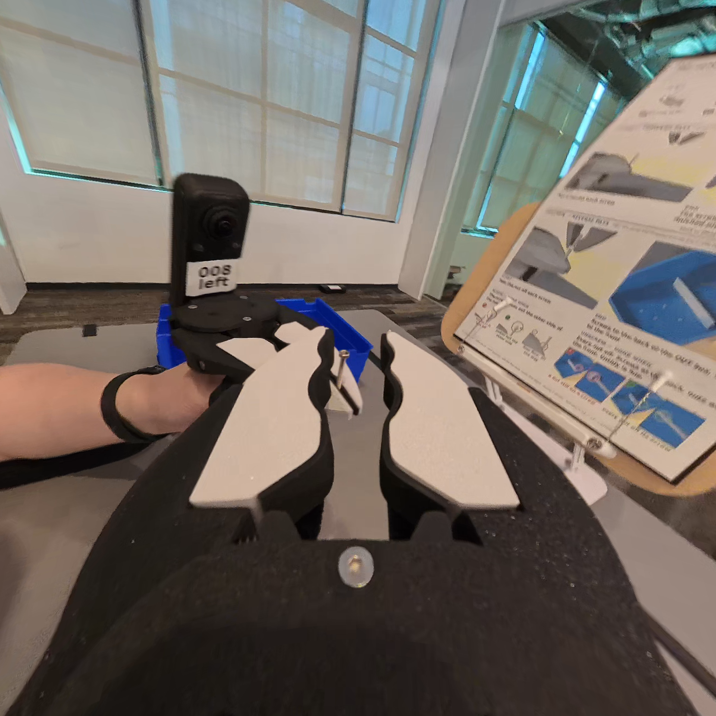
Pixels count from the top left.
Which is farther out, the surface at (579, 286) or the surface at (408, 179)? Tell me briefly.
It's the surface at (408, 179).
Which is farther out, the surface at (664, 552) or the surface at (694, 148)? Tell me briefly.
It's the surface at (664, 552).
Which is farther out, the surface at (310, 182) or the instruction board at (619, 310)? Tell me briefly.
It's the surface at (310, 182).
